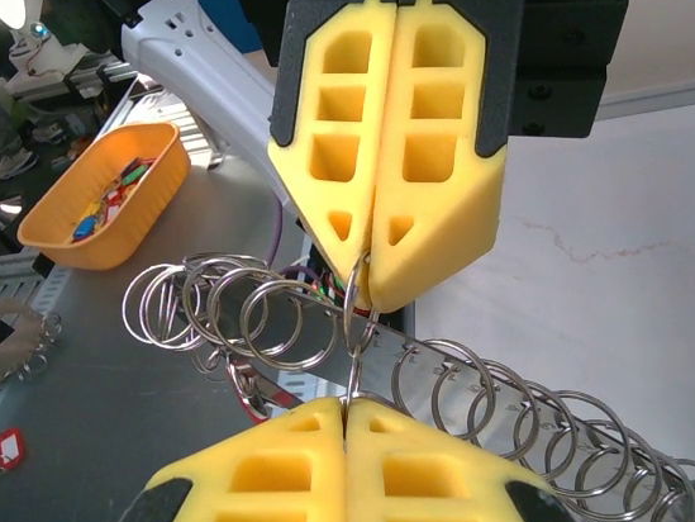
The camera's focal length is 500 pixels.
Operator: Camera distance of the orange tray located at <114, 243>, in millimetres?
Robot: It's about 611 millimetres away.
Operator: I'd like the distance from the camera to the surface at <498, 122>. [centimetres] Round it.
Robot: Roughly 10 centimetres from the viewpoint.
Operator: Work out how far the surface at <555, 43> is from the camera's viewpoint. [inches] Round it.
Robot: The camera is 5 inches from the surface at <555, 43>.
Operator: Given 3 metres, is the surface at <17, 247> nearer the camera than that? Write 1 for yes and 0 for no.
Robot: 1
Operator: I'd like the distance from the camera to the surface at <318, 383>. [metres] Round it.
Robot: I'd say 0.46 metres.
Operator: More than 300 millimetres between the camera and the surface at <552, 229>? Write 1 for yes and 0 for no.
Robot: 1
